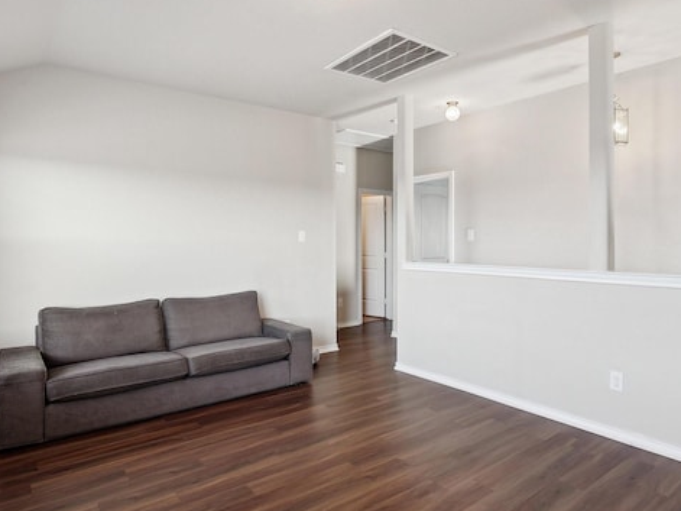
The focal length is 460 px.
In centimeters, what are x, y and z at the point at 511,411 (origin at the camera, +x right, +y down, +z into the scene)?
(124, 114, 330)

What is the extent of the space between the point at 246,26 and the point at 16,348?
2.69m

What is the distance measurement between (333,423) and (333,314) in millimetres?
2121

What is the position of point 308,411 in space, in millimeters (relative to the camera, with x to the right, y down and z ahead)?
(-229, 1142, 3370)

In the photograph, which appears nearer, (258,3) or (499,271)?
(258,3)

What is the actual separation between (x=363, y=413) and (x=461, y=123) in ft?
11.7

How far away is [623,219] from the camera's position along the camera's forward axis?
12.9ft

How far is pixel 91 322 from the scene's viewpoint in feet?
11.3

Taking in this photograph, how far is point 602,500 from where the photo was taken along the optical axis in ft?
7.12

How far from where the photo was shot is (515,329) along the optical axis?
11.3ft

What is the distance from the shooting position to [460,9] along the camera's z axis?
2.66 meters

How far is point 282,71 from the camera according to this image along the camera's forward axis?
3.64 meters

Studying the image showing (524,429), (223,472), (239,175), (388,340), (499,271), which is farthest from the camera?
(388,340)

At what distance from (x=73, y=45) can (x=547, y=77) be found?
372 cm

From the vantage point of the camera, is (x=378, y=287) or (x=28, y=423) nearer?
(x=28, y=423)

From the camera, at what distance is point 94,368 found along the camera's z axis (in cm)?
307

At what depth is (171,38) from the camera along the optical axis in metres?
3.03

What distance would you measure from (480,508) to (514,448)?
0.72 metres

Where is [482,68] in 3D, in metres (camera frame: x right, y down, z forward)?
(1.16, -1.52, 3.69)

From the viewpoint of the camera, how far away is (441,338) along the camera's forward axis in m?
4.01

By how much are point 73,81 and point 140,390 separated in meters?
2.40

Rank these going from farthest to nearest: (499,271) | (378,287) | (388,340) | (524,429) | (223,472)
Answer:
(378,287)
(388,340)
(499,271)
(524,429)
(223,472)

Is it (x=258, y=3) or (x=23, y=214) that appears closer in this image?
(x=258, y=3)
